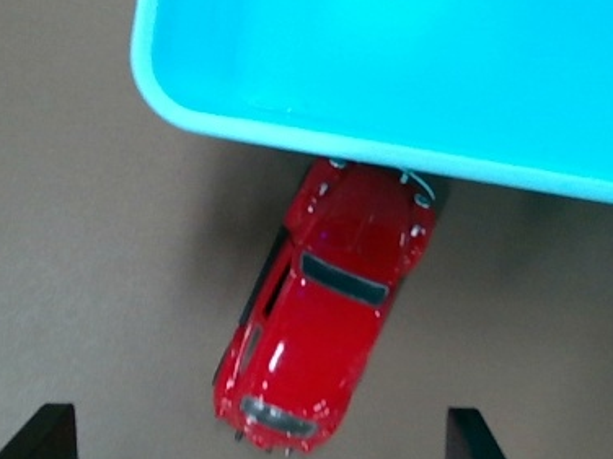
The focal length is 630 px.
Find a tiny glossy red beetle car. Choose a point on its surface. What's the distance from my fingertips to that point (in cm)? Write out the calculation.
Where the fingertips would meet: at (267, 422), depth ≈ 16.4 cm
Tiny glossy red beetle car: at (330, 323), depth ≈ 20.4 cm
Forward = object depth − fingertip depth = 20.4 − 16.4 = 4.0 cm
Right of the fingertips ≈ 1.8 cm
Down from the fingertips ≈ -1.8 cm
Total distance = √(forward² + right² + down²) = √(4.0² + 1.8² + (-1.8)²) = 4.7 cm
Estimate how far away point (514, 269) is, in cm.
23.6
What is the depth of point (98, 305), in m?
0.229
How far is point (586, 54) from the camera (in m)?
0.230
